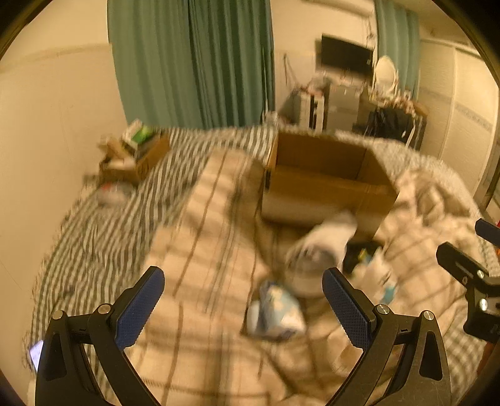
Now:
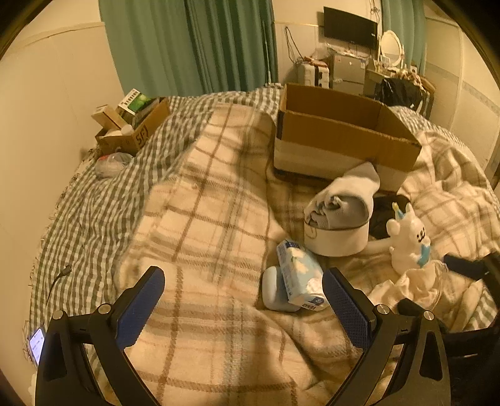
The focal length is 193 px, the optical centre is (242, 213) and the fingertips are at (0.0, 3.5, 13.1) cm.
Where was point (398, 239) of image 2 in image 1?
[363, 283]
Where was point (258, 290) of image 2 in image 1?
[243, 321]
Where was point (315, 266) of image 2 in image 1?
[291, 303]
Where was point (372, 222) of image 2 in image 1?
[347, 263]
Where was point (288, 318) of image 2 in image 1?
[267, 344]
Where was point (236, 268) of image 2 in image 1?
[226, 303]
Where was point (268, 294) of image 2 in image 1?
[251, 324]
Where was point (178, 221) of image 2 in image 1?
[178, 261]
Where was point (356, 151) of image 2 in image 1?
[336, 200]
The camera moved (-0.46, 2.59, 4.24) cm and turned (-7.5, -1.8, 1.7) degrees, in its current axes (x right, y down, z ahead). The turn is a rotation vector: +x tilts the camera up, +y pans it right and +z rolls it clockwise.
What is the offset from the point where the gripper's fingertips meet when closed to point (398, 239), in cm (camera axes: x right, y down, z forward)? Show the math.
Same point in image 1: (363, 283)
Lens distortion: too large to triangulate
Depth ≈ 13.9 cm
Right of the camera ≈ 15.0 cm
Down from the camera ≈ 2.4 cm
Offset = (right, down, depth) − fingertips = (15.0, 2.4, 13.9) − (0.0, 3.5, 13.1) = (15.0, -1.1, 0.8) cm
Would the fingertips close on that exact spot? no
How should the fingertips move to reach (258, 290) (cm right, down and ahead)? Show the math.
Same point in image 1: (243, 321)
Lens distortion: too large to triangulate
Depth ≈ 18.5 cm
Right of the camera ≈ 1.7 cm
Down from the camera ≈ 7.9 cm
Offset = (right, down, depth) − fingertips = (1.7, 7.9, 18.5) − (0.0, 3.5, 13.1) = (1.7, 4.4, 5.4) cm
Would the fingertips close on that exact spot? no
